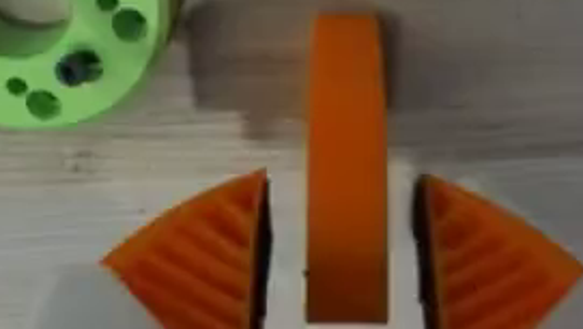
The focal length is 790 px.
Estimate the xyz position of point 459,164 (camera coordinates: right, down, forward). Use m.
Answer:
(0.056, 0.000, 0.262)

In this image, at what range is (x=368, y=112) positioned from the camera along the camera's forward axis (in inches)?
7.72

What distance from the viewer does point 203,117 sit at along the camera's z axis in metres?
0.256

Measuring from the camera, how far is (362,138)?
0.203 meters

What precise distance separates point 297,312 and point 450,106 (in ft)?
0.350

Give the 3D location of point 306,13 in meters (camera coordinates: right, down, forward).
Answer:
(0.005, -0.045, 0.233)

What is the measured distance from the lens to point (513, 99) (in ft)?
0.809

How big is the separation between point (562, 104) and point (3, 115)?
0.171 meters

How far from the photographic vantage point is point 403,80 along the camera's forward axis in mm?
245

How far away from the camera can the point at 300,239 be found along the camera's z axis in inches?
11.13

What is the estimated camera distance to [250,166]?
267mm

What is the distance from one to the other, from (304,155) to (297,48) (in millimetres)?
40

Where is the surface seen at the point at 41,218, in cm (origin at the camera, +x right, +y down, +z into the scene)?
(-8.8, 1.9, 28.4)

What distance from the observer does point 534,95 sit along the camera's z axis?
0.245 m

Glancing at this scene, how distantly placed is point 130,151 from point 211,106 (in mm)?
34

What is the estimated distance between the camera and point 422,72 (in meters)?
0.243

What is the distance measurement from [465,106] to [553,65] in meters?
0.030
